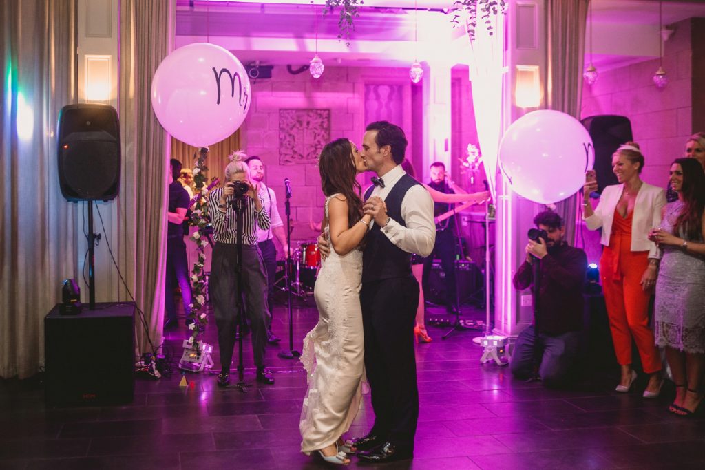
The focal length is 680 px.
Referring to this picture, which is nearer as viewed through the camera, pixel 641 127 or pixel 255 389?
pixel 255 389

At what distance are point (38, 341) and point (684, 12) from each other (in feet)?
25.1

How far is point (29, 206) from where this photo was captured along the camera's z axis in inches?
200

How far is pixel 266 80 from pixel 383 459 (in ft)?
26.6

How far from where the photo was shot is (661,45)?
341 inches

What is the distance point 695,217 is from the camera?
4312 millimetres

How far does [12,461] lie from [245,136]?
7.67m

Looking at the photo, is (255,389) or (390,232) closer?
(390,232)

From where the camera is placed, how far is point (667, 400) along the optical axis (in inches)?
182

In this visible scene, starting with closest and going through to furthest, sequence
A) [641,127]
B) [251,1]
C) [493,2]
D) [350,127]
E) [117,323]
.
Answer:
[117,323]
[493,2]
[251,1]
[641,127]
[350,127]

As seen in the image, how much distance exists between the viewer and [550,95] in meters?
5.96

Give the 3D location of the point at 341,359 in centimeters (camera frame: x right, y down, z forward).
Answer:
(-6, 61, 334)

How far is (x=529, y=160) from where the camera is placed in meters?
4.91

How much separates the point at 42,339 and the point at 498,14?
15.3ft

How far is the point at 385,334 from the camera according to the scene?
135 inches

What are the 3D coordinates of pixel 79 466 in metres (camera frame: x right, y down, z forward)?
(-1.36, 1.15, 3.39)

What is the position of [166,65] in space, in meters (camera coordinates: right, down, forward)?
(-1.28, -1.17, 4.69)

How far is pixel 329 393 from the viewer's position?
3.33 metres

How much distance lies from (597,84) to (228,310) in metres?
7.42

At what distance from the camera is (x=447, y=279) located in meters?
7.79

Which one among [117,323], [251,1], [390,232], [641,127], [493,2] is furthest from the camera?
[641,127]

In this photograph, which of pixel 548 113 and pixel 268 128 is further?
pixel 268 128

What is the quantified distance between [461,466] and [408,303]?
85 cm
